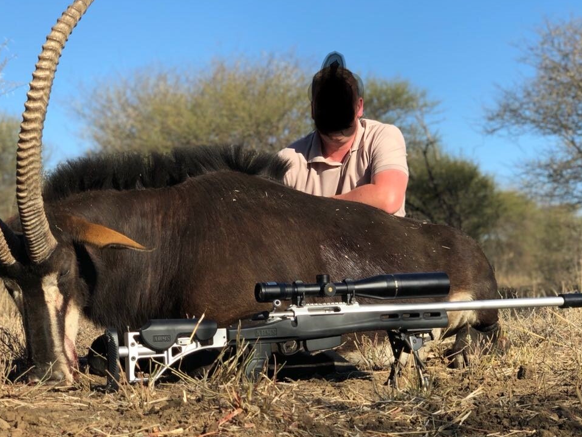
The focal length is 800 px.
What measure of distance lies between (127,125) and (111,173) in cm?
1867

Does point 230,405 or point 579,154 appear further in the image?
point 579,154

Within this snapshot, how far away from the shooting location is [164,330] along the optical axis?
12.6 ft

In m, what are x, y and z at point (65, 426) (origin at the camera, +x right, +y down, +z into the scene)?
(-0.91, 0.84, 3.23)

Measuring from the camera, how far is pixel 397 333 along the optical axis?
4.20 meters

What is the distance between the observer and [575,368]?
4.69 metres

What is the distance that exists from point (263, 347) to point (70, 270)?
3.99 feet

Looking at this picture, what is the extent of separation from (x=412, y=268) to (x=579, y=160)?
10.9 m

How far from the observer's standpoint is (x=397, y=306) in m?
4.10

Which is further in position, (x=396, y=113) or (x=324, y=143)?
(x=396, y=113)

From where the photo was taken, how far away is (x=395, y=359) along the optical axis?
4260mm

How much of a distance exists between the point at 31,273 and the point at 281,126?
54.8ft

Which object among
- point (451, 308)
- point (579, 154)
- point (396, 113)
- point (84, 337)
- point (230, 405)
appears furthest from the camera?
point (396, 113)

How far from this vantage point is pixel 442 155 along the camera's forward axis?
21.6 metres

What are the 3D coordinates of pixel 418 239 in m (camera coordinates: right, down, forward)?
(0.86, 0.14, 5.44)

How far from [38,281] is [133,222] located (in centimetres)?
72

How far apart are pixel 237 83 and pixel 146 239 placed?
17382 mm

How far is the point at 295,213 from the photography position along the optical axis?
16.5ft

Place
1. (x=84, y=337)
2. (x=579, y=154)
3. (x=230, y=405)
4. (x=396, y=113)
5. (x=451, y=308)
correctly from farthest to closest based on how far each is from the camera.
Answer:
(x=396, y=113), (x=579, y=154), (x=84, y=337), (x=451, y=308), (x=230, y=405)

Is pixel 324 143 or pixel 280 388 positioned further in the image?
pixel 324 143

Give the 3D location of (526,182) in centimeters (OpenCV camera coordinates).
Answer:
(466, -71, 1603)

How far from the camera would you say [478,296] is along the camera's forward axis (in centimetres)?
551

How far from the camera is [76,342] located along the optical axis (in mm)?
5542
